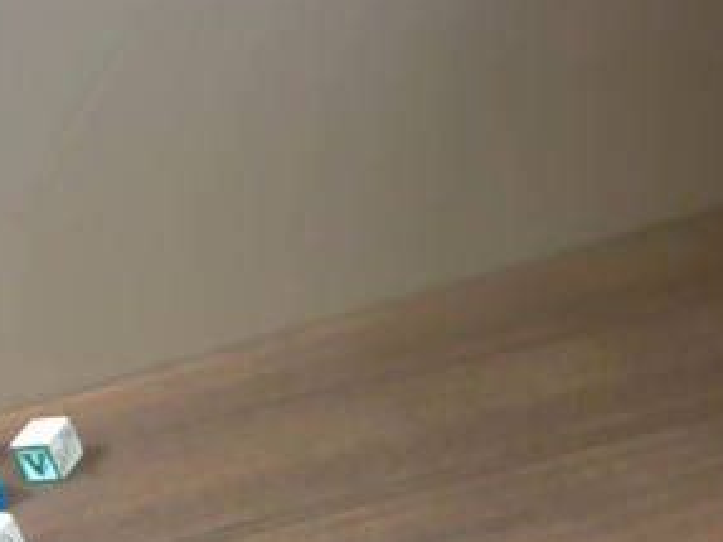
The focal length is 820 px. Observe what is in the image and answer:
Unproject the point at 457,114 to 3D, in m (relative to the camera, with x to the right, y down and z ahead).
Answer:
(0.069, -0.114, 0.618)

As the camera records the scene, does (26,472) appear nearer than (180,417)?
Yes

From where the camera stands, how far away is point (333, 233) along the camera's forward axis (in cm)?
62.7

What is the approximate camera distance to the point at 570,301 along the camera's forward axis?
1.925 feet

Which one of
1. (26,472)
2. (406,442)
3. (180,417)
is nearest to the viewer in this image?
(406,442)

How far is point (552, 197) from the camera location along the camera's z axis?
2.145 feet

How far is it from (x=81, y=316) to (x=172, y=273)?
7.7 centimetres

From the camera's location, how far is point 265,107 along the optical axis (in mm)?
587

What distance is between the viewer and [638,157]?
2.156ft

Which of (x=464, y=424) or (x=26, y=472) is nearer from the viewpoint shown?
(x=464, y=424)

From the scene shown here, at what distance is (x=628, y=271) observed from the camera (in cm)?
61.6

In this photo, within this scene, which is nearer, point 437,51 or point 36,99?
point 36,99

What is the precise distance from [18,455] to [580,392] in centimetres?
34.8

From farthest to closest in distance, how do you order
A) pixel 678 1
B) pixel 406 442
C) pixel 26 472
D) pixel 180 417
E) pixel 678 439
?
pixel 678 1 > pixel 180 417 > pixel 26 472 > pixel 406 442 > pixel 678 439

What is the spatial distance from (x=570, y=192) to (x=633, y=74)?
97 mm

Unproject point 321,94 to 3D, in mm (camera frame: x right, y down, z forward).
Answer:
(-30, -125, 593)

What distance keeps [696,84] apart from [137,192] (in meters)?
0.43

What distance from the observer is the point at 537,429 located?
45.1 cm

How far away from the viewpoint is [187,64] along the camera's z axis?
0.57 m

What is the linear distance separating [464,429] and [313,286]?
21.3 cm

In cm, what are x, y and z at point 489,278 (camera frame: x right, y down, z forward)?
(9.9, 0.7, 65.3)

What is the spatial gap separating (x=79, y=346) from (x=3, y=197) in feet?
0.41

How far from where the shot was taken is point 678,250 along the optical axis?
0.63 meters
